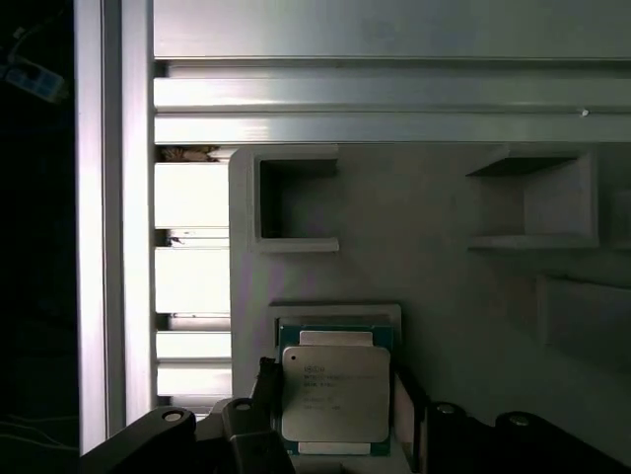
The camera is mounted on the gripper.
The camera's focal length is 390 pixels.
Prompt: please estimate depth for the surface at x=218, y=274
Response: Roughly 18.5 cm from the viewpoint.

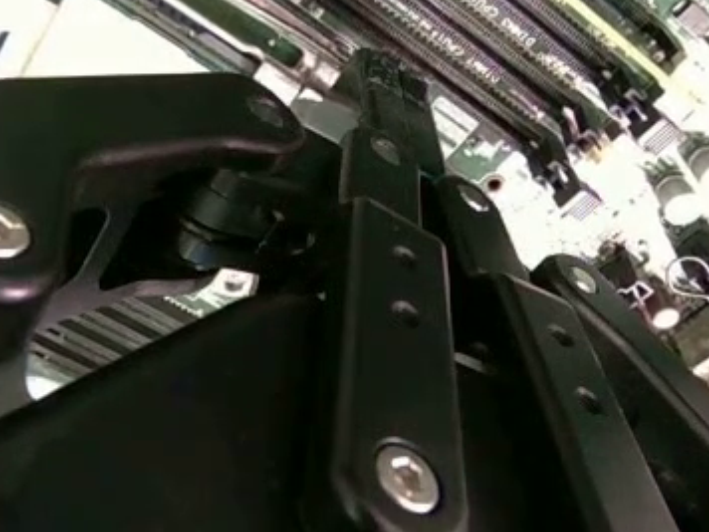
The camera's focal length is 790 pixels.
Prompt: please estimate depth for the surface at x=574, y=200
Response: Roughly 16.4 cm from the viewpoint.

